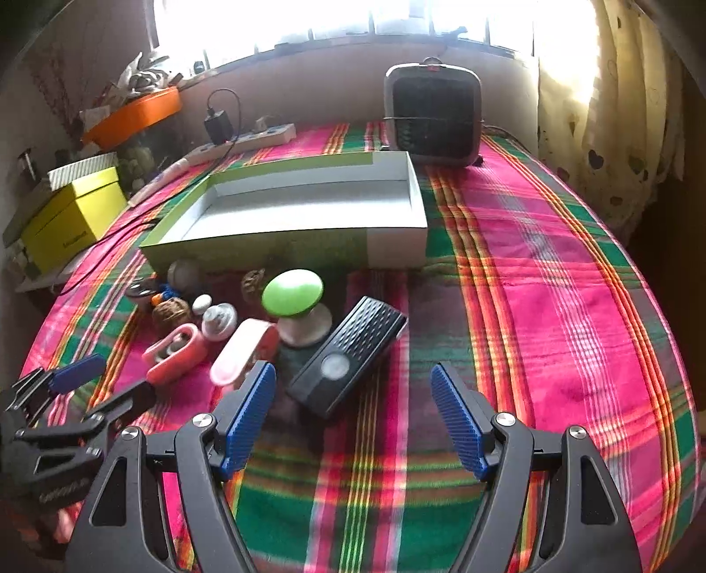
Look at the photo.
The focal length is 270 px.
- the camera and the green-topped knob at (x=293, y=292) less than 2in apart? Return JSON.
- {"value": false}
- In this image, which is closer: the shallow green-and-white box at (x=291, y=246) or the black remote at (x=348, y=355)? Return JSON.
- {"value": "black remote"}
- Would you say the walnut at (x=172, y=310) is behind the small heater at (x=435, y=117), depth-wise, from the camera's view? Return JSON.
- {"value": false}
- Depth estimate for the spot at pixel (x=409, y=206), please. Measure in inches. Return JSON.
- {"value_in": 9.3}
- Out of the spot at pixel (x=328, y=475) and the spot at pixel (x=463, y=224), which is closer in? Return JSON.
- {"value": "spot at pixel (x=328, y=475)"}
